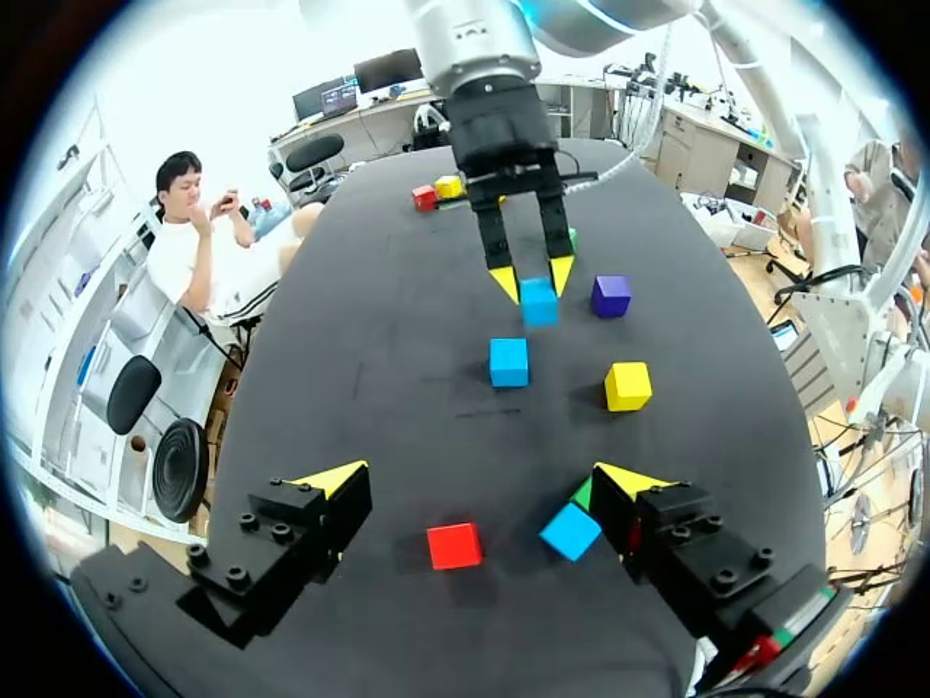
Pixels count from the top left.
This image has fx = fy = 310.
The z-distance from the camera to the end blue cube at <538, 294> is 258 mm.
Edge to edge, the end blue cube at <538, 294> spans 31 mm.
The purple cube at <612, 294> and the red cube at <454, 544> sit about 254 mm from each other.
